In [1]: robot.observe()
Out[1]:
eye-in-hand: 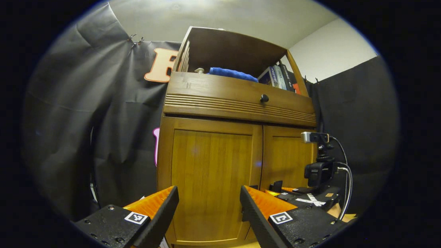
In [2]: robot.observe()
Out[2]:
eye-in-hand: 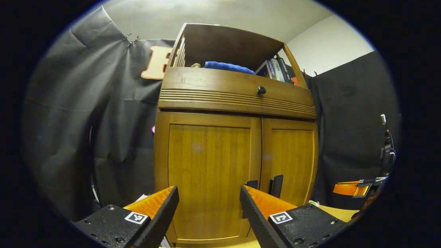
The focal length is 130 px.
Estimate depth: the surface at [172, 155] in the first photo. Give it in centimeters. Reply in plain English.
The camera sees the surface at [172, 155] in the first photo at a depth of 26.4 centimetres.
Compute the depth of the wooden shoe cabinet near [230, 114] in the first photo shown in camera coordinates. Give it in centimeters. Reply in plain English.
The image puts the wooden shoe cabinet near [230, 114] in the first photo shown at a depth of 32.3 centimetres.
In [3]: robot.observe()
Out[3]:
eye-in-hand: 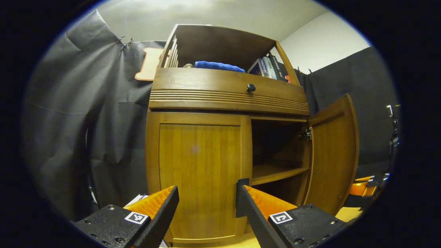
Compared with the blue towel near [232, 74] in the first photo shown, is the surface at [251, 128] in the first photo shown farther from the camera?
No
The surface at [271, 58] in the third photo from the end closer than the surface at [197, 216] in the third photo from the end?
No
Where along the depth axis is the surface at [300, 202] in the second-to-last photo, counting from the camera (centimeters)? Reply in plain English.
The camera is separated from the surface at [300, 202] in the second-to-last photo by 31.8 centimetres.
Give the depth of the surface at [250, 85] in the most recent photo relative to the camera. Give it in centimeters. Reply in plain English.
In camera coordinates, the surface at [250, 85] in the most recent photo has a depth of 33.5 centimetres.
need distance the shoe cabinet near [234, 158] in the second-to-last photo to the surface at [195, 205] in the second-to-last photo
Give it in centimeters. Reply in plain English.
Measured point to point, the shoe cabinet near [234, 158] in the second-to-last photo and the surface at [195, 205] in the second-to-last photo are 16.7 centimetres apart.
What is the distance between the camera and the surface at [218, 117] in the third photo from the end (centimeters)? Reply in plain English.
The camera sees the surface at [218, 117] in the third photo from the end at a depth of 31.8 centimetres.
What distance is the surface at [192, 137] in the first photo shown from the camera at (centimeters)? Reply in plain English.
The camera depth at the surface at [192, 137] in the first photo shown is 29.0 centimetres.
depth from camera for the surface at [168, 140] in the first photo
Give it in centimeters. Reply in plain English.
The range from the camera to the surface at [168, 140] in the first photo is 27.0 centimetres.
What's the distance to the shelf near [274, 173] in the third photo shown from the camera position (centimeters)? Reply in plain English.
By my estimate, the shelf near [274, 173] in the third photo shown is 40.4 centimetres from the camera.
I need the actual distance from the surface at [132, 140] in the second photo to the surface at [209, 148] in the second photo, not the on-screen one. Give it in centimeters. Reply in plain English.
The direct distance between the surface at [132, 140] in the second photo and the surface at [209, 148] in the second photo works out to 50.5 centimetres.
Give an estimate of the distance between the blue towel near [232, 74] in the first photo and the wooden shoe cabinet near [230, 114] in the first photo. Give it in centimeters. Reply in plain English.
The distance from the blue towel near [232, 74] in the first photo to the wooden shoe cabinet near [230, 114] in the first photo is 17.1 centimetres.
